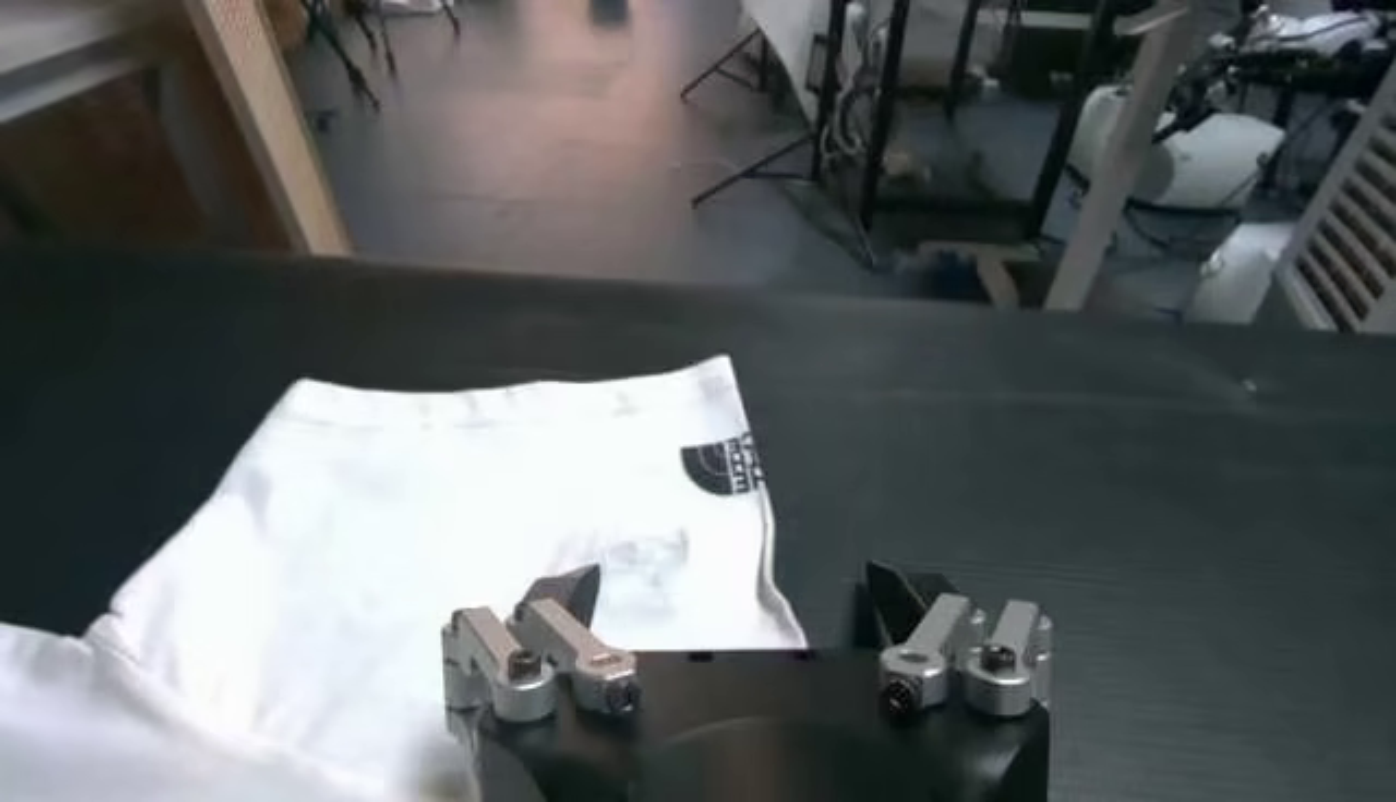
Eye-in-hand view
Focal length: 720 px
The span of the small black logo from edge to edge is 26 millimeters.
The depth of the small black logo is 256 millimeters.
